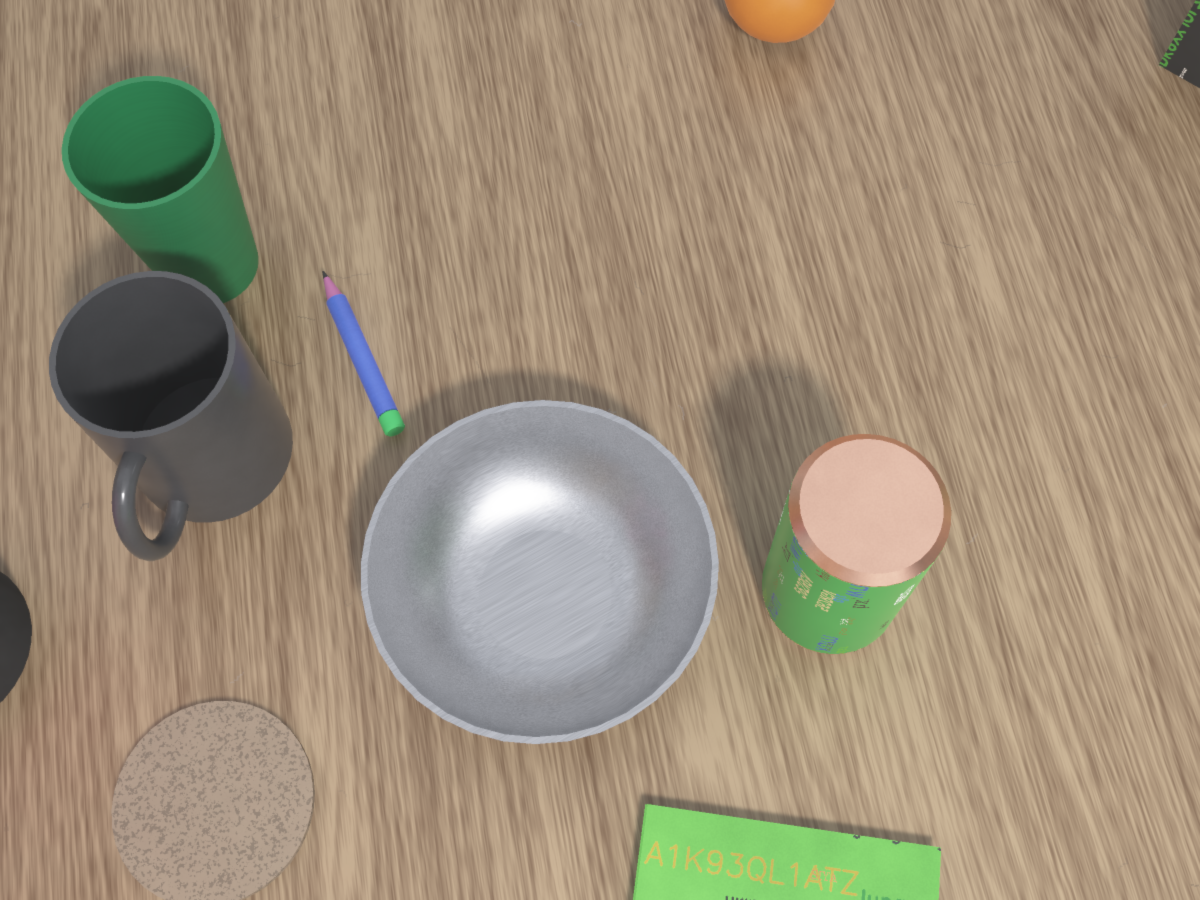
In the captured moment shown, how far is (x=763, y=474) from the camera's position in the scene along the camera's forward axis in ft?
2.22

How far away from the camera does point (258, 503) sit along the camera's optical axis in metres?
0.68

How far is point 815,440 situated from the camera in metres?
0.68

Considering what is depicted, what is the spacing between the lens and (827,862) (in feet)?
1.96

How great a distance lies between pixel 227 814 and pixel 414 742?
9.0 cm

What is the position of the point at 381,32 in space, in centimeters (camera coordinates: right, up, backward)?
(-12.9, 24.6, -78.6)

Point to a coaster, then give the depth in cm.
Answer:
[213,803], 61.6 cm

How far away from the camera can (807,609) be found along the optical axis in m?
0.59

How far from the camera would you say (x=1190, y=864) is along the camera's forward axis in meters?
0.60

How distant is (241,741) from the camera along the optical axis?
0.63 m

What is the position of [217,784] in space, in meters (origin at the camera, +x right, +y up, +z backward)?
(-0.177, -0.155, -0.619)

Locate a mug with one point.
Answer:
(153,380)

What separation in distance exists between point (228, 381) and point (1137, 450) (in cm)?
44.6

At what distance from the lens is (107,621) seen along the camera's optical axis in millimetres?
654

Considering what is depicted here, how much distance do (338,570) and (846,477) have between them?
0.26 meters

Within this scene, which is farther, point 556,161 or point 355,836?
point 556,161

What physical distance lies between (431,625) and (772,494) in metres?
0.18

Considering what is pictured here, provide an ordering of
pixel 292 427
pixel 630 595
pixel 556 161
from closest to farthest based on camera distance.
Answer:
pixel 630 595, pixel 292 427, pixel 556 161

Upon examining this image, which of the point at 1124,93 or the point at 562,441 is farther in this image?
the point at 1124,93
